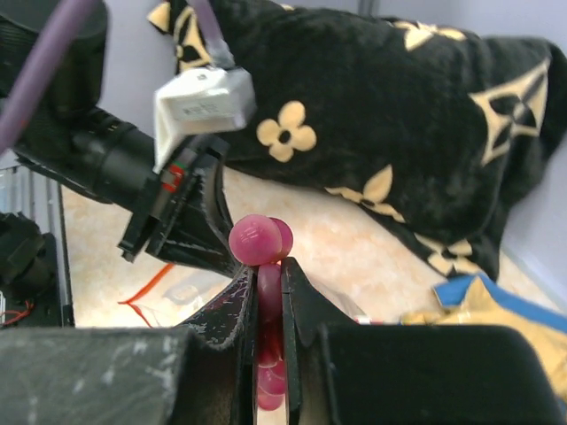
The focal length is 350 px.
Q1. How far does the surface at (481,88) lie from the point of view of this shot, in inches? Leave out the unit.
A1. 18.7

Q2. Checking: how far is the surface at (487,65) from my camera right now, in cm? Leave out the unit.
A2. 47.8

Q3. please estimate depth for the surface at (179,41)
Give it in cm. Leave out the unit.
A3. 59.1

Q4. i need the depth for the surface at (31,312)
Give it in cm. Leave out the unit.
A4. 50.4

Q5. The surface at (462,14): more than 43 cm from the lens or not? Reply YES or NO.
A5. YES

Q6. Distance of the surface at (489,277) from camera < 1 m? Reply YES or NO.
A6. YES

